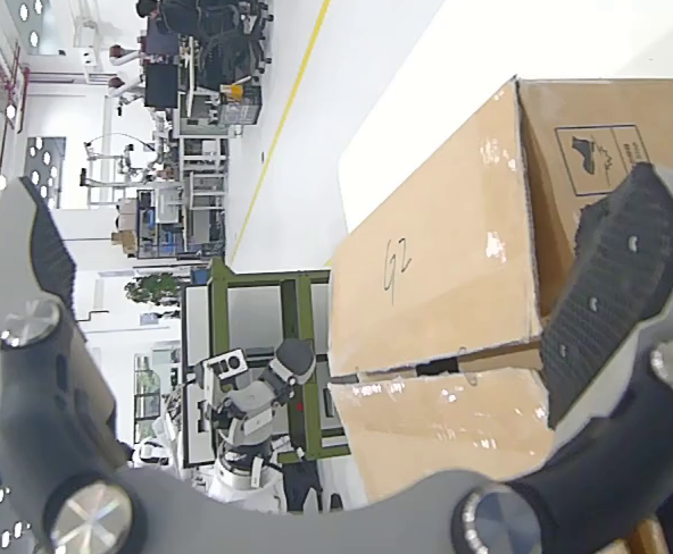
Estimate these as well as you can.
Q: What distance separates the spot at [456, 31] from the camera?
A: 58.4 centimeters
Q: The spot at [657, 76] or the spot at [651, 150]: which one is nearer the camera?
A: The spot at [651, 150]
Q: ok so the spot at [33, 372] and the spot at [564, 187], which one is further away from the camera in this shot
A: The spot at [564, 187]
Q: Between the spot at [450, 58] and the spot at [117, 147], how far is it?
A: 615.5 centimeters
Q: distance camera the spot at [450, 58]
A: 60.2 centimeters
Q: How far are the spot at [33, 372] and the spot at [456, 31] from each other?
A: 61.2 centimeters
Q: The spot at [564, 187] from the spot at [657, 76], distance?
A: 18.9 centimeters
Q: What depth would a depth sensor at the camera report for the spot at [117, 147]?
A: 601.6 centimeters
